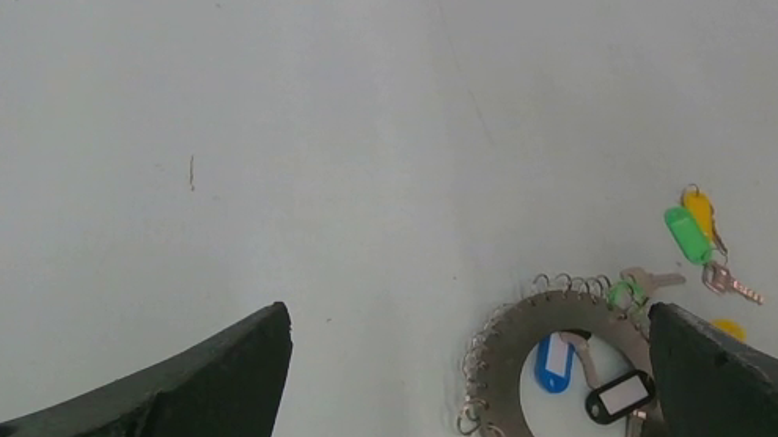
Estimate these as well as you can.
Left or right: which way does the metal key seen at [719, 282] travel to reach the blue tag in this shot? Answer: left
To place the blue tag at the green key seen at [695, 244], which direction across the image would it travel, left or right? Answer: right
Judging by the image, which way, down or up, should the blue tag go to reach the metal key seen at [719, 282]? Answer: up
